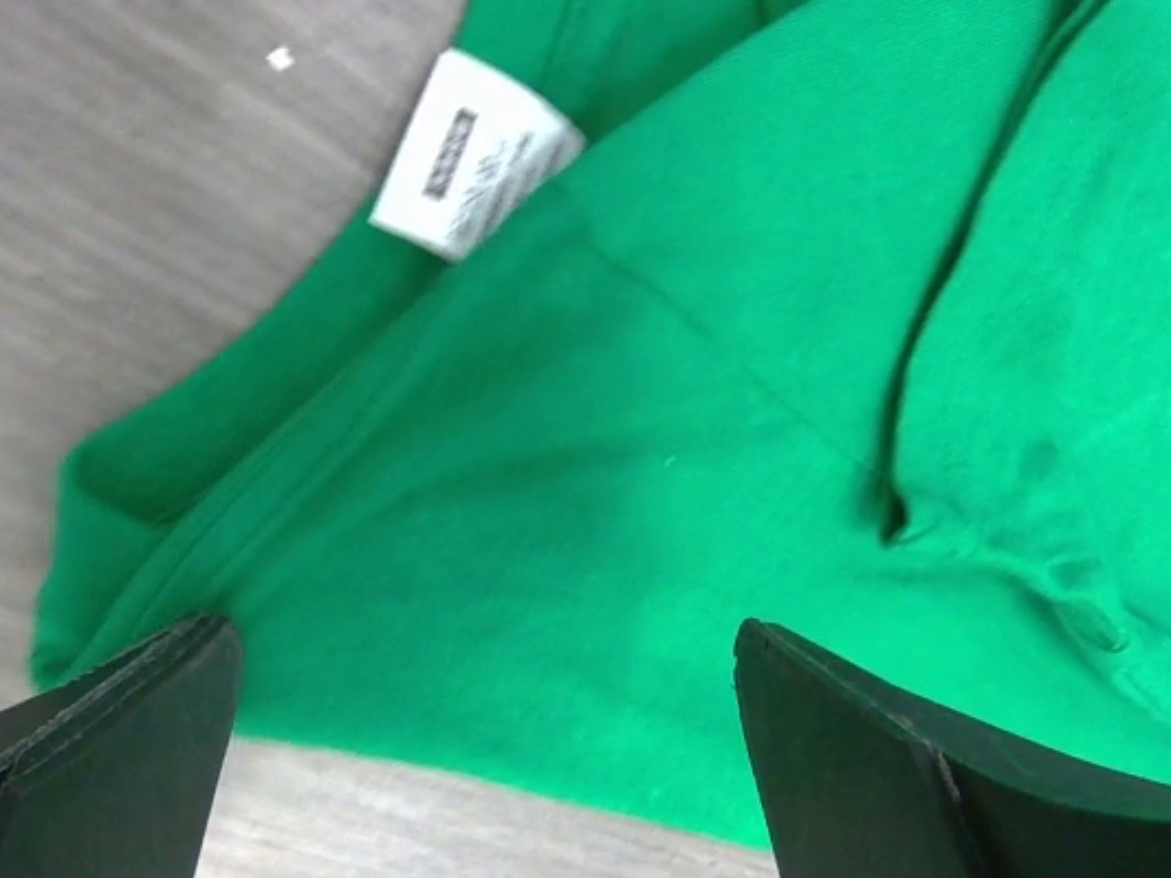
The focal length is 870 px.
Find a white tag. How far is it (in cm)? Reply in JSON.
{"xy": [485, 137], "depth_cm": 14.8}
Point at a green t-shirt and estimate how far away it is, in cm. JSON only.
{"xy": [833, 361], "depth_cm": 18.8}
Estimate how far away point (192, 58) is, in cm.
13.0
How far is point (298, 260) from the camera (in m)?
0.144
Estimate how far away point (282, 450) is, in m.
0.144
